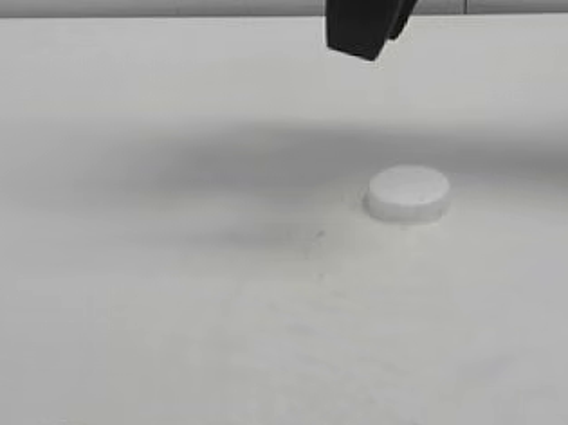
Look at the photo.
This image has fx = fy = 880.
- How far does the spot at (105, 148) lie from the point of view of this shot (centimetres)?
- 43 cm
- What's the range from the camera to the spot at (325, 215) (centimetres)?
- 39 cm
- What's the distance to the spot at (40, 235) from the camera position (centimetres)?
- 37 cm
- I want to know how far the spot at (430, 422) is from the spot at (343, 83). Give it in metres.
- 0.26 m
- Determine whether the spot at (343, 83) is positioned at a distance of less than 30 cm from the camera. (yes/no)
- no
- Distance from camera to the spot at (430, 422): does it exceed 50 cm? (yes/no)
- no
